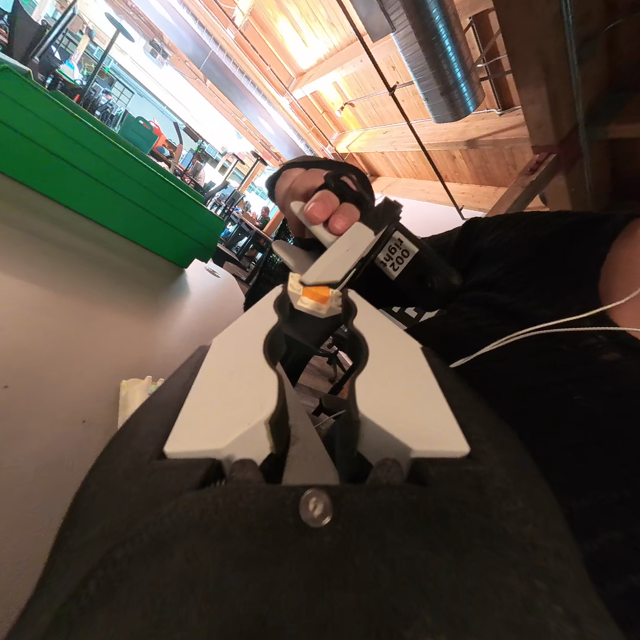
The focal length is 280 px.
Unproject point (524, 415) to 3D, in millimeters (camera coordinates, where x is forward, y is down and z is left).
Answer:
(208, 71, -153)

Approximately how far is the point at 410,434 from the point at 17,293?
0.251 metres

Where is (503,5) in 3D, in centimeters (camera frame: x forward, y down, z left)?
(174.3, -200.1, -116.8)

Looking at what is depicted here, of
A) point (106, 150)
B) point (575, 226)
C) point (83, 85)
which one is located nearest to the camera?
point (575, 226)

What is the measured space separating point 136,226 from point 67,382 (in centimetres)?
30.9

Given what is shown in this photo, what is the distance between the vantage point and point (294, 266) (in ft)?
0.616

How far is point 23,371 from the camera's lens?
0.141 m

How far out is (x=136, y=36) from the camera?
4629 millimetres

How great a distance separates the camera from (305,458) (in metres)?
0.238

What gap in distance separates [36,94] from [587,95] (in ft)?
11.269

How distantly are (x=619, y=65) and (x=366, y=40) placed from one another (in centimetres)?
237.4

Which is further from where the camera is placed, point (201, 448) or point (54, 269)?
point (54, 269)

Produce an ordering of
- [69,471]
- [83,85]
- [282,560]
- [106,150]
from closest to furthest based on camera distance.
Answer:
1. [282,560]
2. [69,471]
3. [106,150]
4. [83,85]

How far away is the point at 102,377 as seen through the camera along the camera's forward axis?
17.0 cm

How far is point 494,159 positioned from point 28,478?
4772 millimetres

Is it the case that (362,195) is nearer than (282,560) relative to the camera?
No

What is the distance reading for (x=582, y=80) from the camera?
2082 millimetres

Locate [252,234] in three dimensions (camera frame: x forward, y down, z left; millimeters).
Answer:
(4627, -1440, 1131)

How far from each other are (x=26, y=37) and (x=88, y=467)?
7.417 ft

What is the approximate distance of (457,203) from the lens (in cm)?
440.3

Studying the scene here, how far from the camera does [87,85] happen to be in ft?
12.651

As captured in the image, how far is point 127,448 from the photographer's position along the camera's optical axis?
63mm

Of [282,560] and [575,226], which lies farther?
[575,226]
